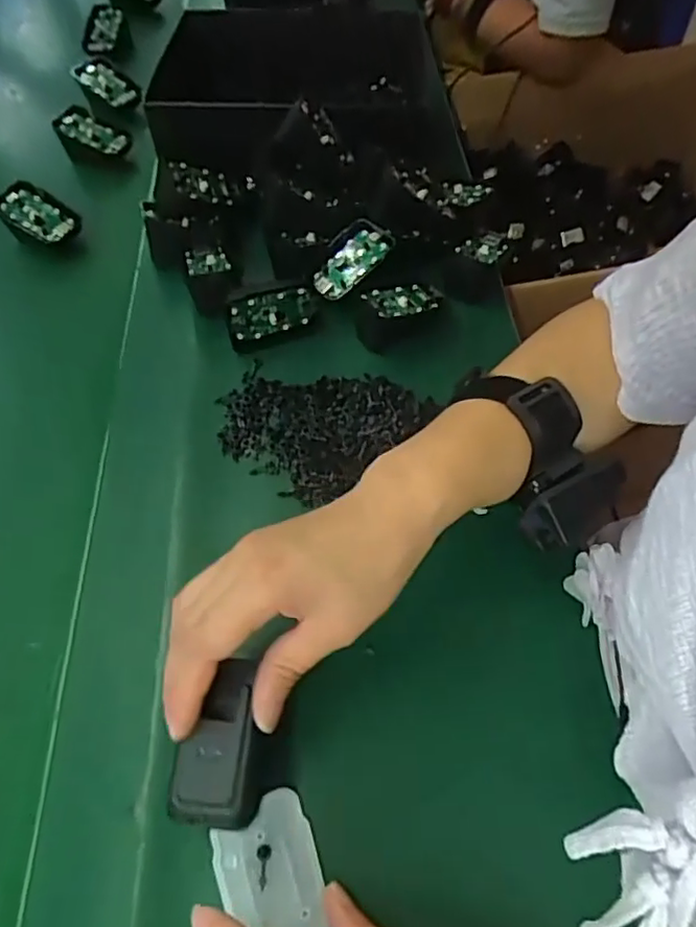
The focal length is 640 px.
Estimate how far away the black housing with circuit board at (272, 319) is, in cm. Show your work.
Opposite edges: (227, 329), (317, 301)
Actual size ≈ 7.0 cm
Size in the image = √((317 - 227)² + (329 - 301)²) = 94 px
Distance = focal length × actual size / size in the image = 640 × 7.0 / 94 = 47.7 cm
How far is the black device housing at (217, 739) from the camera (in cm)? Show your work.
Opposite edges: (228, 658), (225, 829)
Actual size ≈ 7.6 cm
Size in the image = √((228 - 225)² + (829 - 658)²) = 171 px
Distance = focal length × actual size / size in the image = 640 × 7.6 / 171 = 28.4 cm
